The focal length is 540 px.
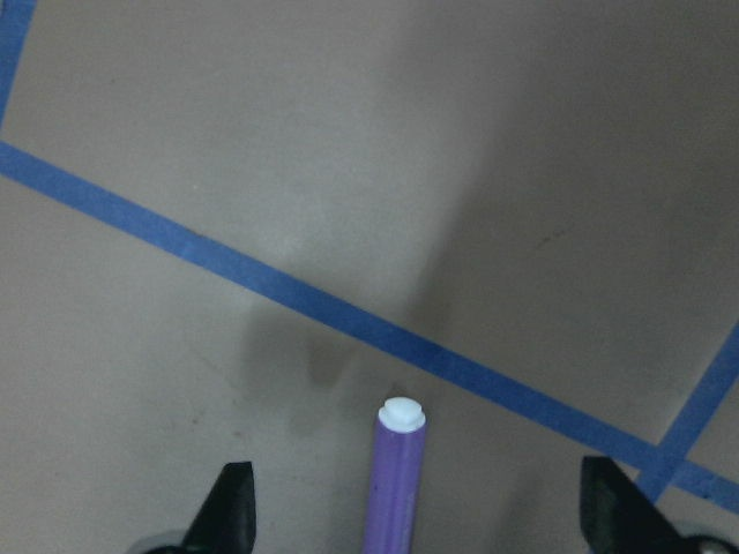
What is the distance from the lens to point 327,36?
0.504 ft

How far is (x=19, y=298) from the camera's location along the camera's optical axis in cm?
17.7

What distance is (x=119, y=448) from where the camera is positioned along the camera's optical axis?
18.8 cm

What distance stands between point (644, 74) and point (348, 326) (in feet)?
0.375

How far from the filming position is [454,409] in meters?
0.178

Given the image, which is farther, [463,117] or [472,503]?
[472,503]

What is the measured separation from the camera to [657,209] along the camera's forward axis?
6.28 inches

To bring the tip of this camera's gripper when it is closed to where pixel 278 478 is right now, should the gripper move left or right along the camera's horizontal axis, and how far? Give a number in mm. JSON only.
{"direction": "left", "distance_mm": 45}

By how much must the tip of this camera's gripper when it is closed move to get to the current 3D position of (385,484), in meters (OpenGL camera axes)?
(-0.008, -0.009, -0.014)

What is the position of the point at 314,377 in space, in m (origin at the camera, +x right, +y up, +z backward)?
(-0.019, -0.033, -0.178)

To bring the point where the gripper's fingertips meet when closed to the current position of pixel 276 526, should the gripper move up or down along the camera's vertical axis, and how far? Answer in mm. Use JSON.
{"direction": "down", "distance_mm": 32}

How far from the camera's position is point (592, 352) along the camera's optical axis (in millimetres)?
171

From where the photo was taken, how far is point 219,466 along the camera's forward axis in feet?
0.616

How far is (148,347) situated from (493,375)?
0.115 metres

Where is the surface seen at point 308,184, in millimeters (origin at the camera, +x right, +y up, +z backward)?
(-19, 29, -164)

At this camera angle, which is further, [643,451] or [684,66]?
[643,451]

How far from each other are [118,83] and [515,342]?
0.477ft

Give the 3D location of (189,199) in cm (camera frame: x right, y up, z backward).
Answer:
(-5.7, 2.5, -16.7)

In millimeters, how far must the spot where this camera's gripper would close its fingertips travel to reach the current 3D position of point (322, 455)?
39

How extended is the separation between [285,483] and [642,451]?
0.122 meters

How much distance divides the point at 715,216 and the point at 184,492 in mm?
197

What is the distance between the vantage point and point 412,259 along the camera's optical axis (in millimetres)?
167

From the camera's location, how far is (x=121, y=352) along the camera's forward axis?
18.0 centimetres

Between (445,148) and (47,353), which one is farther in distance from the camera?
(47,353)

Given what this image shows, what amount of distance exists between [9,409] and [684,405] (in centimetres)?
22.9
